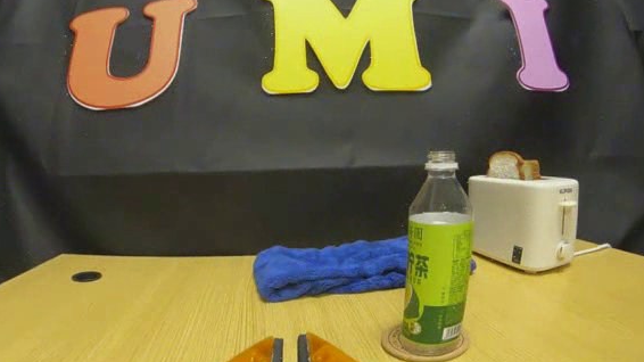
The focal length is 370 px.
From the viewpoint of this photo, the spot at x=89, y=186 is 59.0 centimetres away.
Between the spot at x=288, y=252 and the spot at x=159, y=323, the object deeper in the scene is the spot at x=288, y=252.
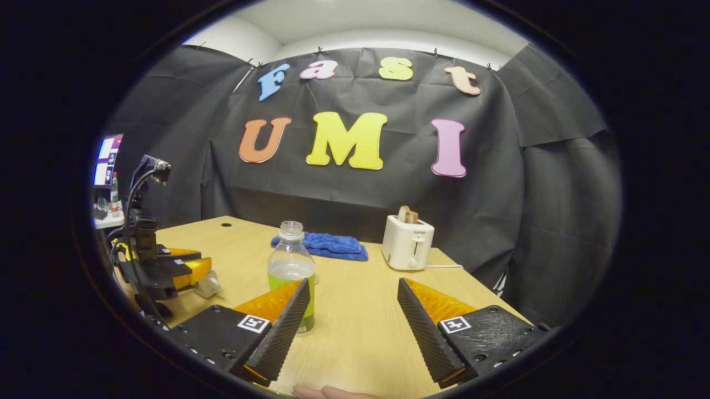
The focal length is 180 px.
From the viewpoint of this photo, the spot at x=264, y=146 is 84.4 centimetres away.
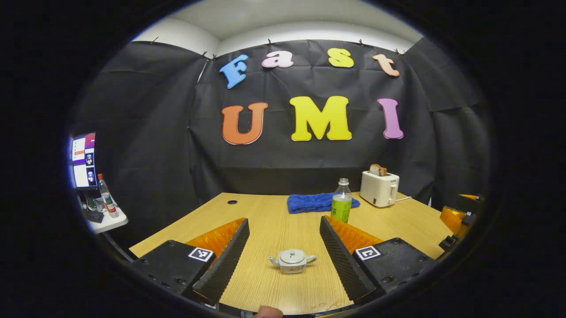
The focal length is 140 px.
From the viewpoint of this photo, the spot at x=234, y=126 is 78.6 centimetres away.
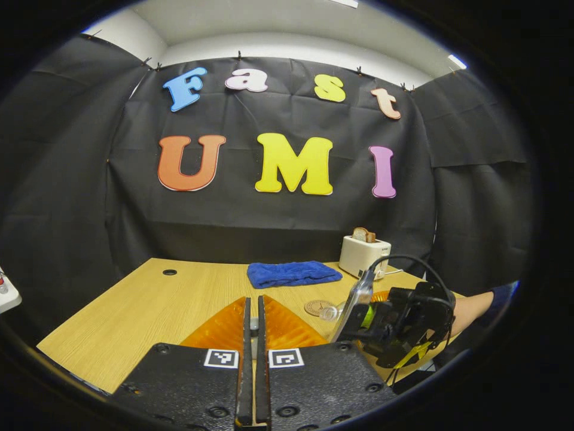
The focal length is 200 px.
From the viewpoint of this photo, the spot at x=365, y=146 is 83.6 centimetres away.
